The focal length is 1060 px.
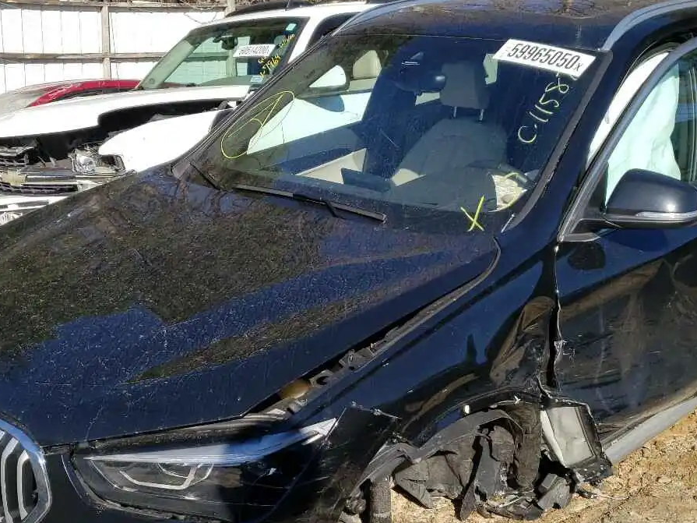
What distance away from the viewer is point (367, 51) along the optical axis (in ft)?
14.5

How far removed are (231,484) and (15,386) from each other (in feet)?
2.17

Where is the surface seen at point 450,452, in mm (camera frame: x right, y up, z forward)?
(323, -604, 3314)

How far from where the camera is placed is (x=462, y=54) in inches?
160

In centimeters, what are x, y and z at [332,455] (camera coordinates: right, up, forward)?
(-4, -50, 270)

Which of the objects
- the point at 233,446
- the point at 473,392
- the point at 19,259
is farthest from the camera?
the point at 19,259

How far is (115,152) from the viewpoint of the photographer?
736cm

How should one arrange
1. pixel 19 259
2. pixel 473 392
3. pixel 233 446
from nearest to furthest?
1. pixel 233 446
2. pixel 473 392
3. pixel 19 259

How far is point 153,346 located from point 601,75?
74.3 inches

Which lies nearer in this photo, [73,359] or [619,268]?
[73,359]

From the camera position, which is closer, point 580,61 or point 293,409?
point 293,409

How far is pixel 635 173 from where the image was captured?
11.5 ft

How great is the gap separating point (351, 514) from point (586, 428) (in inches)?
39.3

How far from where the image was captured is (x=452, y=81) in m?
3.99

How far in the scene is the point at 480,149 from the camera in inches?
145

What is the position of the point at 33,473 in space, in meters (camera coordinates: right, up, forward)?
(-0.79, -0.53, 2.65)

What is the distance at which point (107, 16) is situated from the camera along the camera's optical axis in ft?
44.5

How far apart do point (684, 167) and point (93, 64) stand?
1073 centimetres

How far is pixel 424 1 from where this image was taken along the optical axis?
4.70 m

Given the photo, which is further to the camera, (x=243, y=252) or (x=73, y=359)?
(x=243, y=252)

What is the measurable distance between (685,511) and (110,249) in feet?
8.01

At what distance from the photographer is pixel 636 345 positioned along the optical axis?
3.75m

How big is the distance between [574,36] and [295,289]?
1588mm
